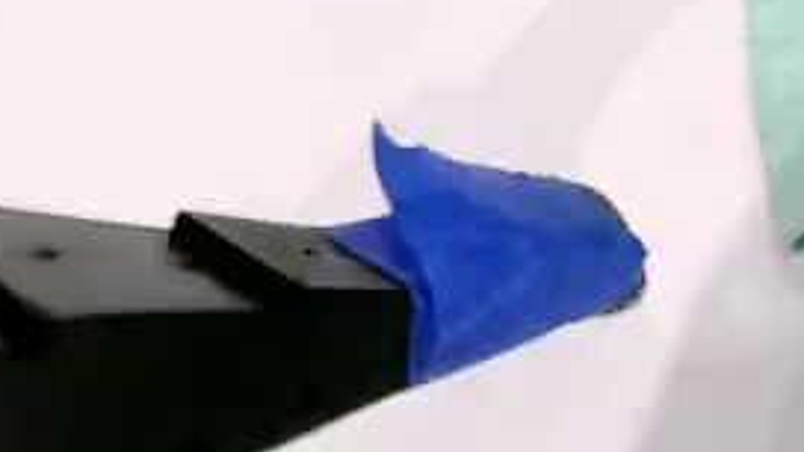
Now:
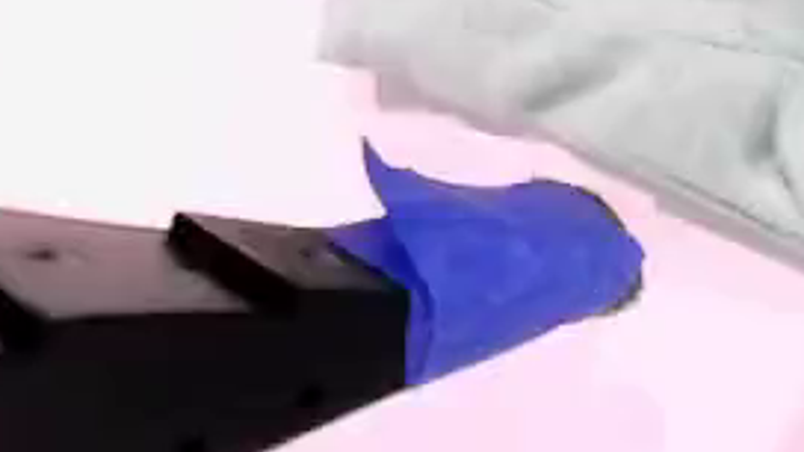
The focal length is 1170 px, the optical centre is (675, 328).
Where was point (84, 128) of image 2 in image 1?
out of view
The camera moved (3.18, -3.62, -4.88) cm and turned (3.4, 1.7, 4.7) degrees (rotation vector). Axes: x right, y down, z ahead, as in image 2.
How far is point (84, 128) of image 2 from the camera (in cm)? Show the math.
In image 1: out of view, so can't triangulate
Depth by eye ≈ 24.6 cm
